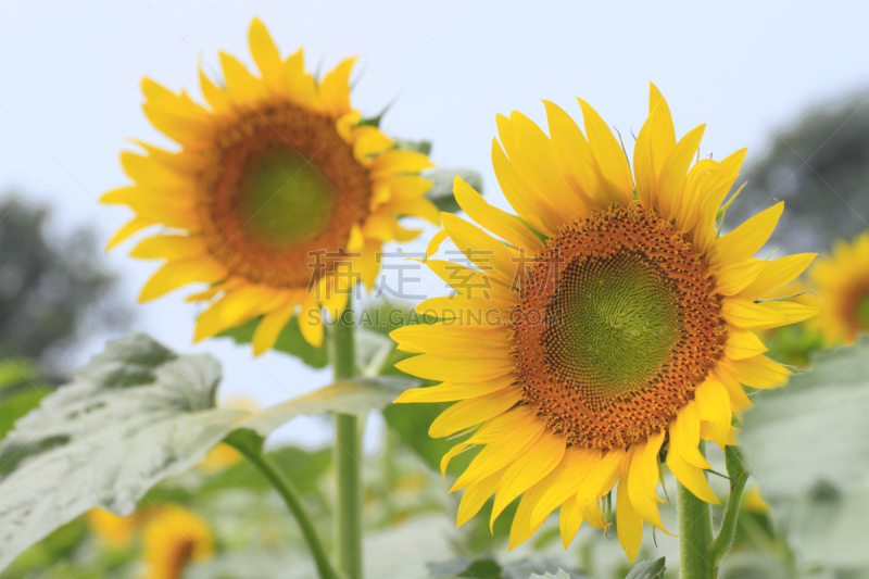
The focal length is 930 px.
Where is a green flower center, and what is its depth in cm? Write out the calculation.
Position in the image: (612, 324)
Opposite edges: (581, 389), (644, 256)
Size in pixels = sqrt((644 - 581)^2 + (389 - 256)^2) = 147 px
True size: about 6.7 cm
Distance from the camera = focal length * true size / size in pixels = 930 * 6.7 / 147 = 42.4 cm
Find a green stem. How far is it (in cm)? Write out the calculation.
Position in the image: (694, 533)
Opposite edges: (696, 578), (701, 441)
Size in pixels = sqrt((701 - 696)^2 + (578 - 441)^2) = 137 px
True size: about 5.2 cm
Distance from the camera = focal length * true size / size in pixels = 930 * 5.2 / 137 = 35.3 cm
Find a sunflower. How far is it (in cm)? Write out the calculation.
Position in the image: (597, 324)
Opposite edges: (526, 539), (663, 99)
Size in pixels = sqrt((663 - 526)^2 + (539 - 99)^2) = 461 px
True size: about 20.0 cm
Distance from the camera = focal length * true size / size in pixels = 930 * 20.0 / 461 = 40.3 cm
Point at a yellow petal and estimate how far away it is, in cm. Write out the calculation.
Position in the image: (454, 391)
Opposite edges: (395, 399), (515, 380)
Size in pixels = sqrt((515 - 395)^2 + (399 - 380)^2) = 121 px
True size: about 5.4 cm
Distance from the camera = focal length * true size / size in pixels = 930 * 5.4 / 121 = 41.5 cm
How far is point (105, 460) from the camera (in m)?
0.454
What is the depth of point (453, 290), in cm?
40.9
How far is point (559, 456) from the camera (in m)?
0.400
